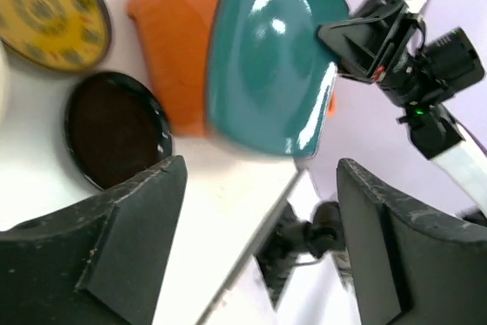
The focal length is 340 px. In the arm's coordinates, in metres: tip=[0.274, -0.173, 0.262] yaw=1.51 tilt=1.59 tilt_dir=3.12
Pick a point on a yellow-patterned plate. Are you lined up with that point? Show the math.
Yellow-patterned plate: pixel (48, 5)
Spot straight below the gripper: left of the picture
Gap right in the picture ≈ -0.064 m, after correcting for the viewing angle (in raw pixels, the point is right of the landing spot)
Gap up in the picture ≈ 0.244 m
Picture right, in the arm's axes = (cos(yaw), sin(yaw)) = (cos(1.51), sin(1.51)) = (0.061, 0.998)
Picture up, in the arm's axes = (-sin(yaw), cos(yaw)) = (-0.998, 0.061)
Move = gap right * picture right + gap up * picture up = -0.064 * (0.061, 0.998) + 0.244 * (-0.998, 0.061) = (-0.247, -0.049) m
Target = tip + move = (0.274, -0.173) + (-0.247, -0.049) = (0.027, -0.222) m
Distance to move = sqrt((-0.247)^2 + (-0.049)^2) = 0.252 m
Lined up (within 0.02 m)? 0.252 >= 0.02, so no
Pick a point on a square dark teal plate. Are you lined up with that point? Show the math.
Square dark teal plate: pixel (265, 62)
Spot straight below the gripper: left of the picture
Gap right in the picture ≈ 0.043 m
Gap up in the picture ≈ 0.137 m
Picture right, in the arm's axes = (cos(yaw), sin(yaw)) = (cos(1.51), sin(1.51)) = (0.061, 0.998)
Picture up, in the arm's axes = (-sin(yaw), cos(yaw)) = (-0.998, 0.061)
Move = gap right * picture right + gap up * picture up = 0.043 * (0.061, 0.998) + 0.137 * (-0.998, 0.061) = (-0.134, 0.051) m
Target = tip + move = (0.274, -0.173) + (-0.134, 0.051) = (0.140, -0.122) m
Distance to move = sqrt((-0.134)^2 + 0.051^2) = 0.143 m
Lined up (within 0.02 m)? 0.143 >= 0.02, so no
